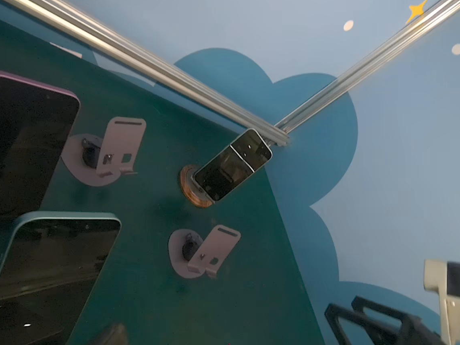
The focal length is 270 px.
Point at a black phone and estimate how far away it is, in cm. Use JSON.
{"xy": [241, 160], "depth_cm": 49.6}
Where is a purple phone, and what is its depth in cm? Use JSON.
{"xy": [23, 112], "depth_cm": 23.3}
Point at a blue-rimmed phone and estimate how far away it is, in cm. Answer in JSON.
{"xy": [58, 250], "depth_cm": 19.8}
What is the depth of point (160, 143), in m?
0.533
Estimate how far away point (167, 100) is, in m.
0.614
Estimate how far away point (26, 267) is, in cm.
18.7
